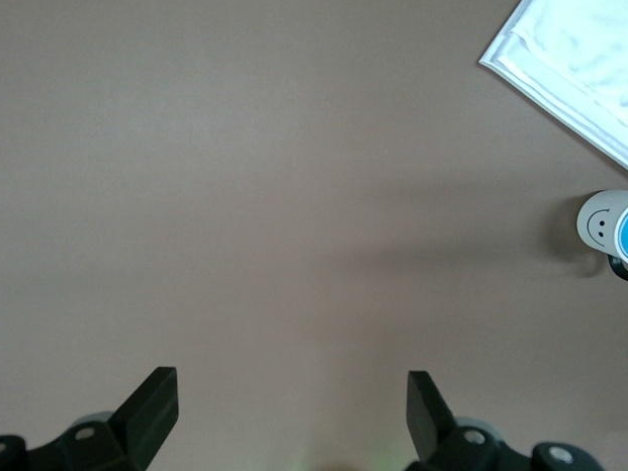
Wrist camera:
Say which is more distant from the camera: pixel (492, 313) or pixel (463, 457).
Pixel (492, 313).

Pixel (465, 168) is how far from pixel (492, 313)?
0.222m.

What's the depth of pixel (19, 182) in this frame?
0.552m.

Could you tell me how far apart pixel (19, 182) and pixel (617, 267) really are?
0.839m.

